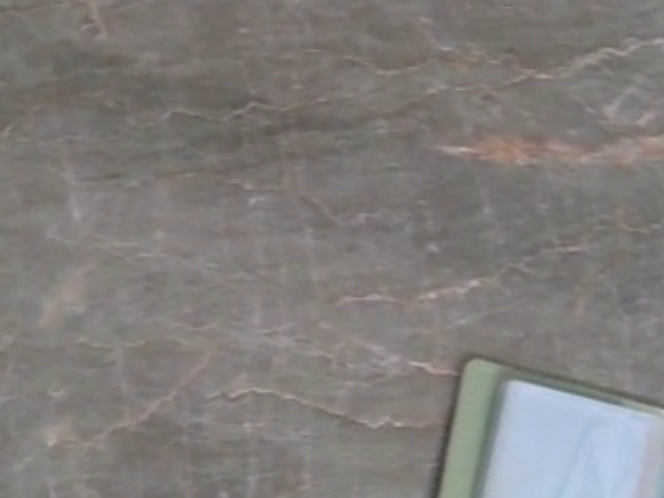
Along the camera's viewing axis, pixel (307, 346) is 28.9 cm out.
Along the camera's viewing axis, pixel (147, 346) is 27.8 cm out.
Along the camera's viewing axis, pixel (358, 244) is 29.9 cm out.
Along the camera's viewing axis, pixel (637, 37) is 33.7 cm out.
